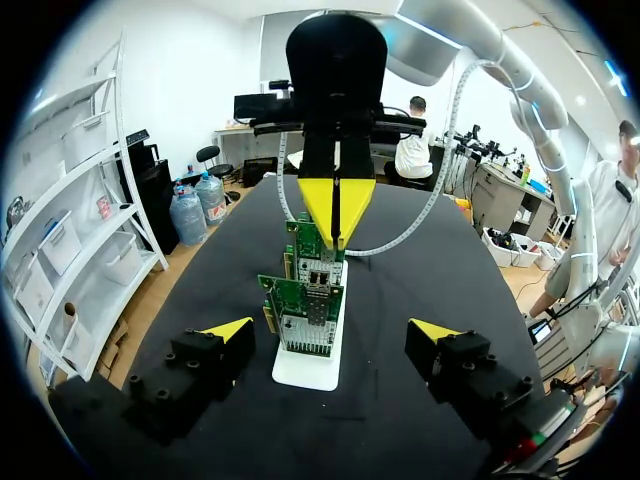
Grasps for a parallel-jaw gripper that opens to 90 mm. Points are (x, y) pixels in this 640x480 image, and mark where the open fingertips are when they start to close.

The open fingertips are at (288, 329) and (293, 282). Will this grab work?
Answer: Yes

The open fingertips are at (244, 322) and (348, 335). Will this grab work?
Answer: No

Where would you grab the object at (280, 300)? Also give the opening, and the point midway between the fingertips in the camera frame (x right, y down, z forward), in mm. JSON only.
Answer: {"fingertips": [[254, 303], [346, 304]], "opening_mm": 77, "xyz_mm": [-24, 49, 167]}

